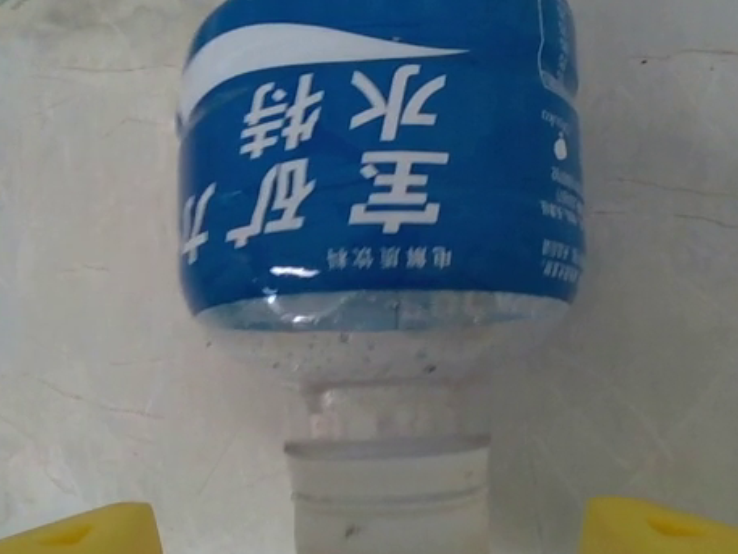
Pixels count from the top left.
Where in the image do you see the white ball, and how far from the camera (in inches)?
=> No white ball in view, so I can't say.
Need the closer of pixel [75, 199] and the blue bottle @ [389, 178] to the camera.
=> Going with the blue bottle @ [389, 178].
